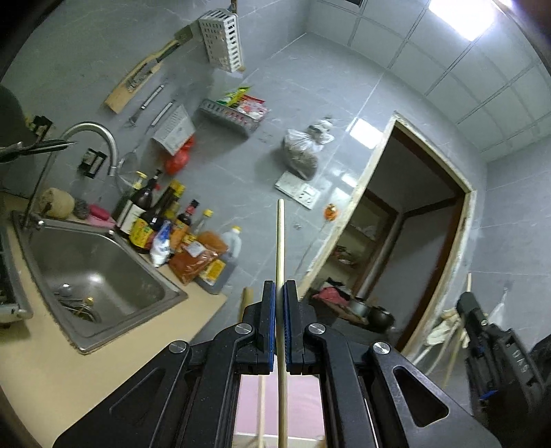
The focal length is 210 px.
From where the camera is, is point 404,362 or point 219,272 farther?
point 219,272

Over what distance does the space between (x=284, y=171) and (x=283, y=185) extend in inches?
2.55

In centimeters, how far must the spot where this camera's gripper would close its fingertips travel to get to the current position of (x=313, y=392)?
43.9

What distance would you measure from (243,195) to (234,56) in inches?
21.32

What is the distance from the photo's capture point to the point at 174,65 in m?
0.46

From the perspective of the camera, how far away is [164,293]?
48.6 centimetres

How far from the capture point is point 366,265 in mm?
2053

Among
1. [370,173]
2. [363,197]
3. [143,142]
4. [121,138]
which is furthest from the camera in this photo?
[363,197]

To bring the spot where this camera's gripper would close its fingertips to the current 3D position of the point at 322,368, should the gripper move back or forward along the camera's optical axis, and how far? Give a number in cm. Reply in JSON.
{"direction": "back", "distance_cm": 6.6}

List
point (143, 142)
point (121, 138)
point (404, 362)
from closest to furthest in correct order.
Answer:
point (404, 362), point (121, 138), point (143, 142)

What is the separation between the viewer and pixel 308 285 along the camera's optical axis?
81.6cm

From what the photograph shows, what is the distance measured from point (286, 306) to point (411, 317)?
1204mm

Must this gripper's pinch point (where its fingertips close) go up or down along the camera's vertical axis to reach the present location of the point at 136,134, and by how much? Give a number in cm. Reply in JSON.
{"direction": "up", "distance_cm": 35.7}

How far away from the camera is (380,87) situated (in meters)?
0.91

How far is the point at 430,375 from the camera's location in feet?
2.15

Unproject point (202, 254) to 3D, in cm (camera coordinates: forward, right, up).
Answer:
(66.1, -24.3, -7.1)

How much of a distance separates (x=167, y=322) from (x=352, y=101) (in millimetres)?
1171

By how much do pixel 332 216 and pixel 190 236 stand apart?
1.803 feet

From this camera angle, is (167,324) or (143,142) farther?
(143,142)

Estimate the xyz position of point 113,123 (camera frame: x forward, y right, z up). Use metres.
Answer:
(0.409, -0.469, 0.313)

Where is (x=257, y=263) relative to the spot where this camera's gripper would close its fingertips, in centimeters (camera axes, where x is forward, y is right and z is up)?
(66.8, -7.2, -8.3)

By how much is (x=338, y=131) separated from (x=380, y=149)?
226 mm

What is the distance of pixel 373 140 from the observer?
87.1 centimetres

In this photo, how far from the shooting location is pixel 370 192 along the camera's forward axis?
83.64 inches

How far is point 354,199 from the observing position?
2.776ft

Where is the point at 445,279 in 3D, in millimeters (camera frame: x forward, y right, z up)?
(851, 909, -250)
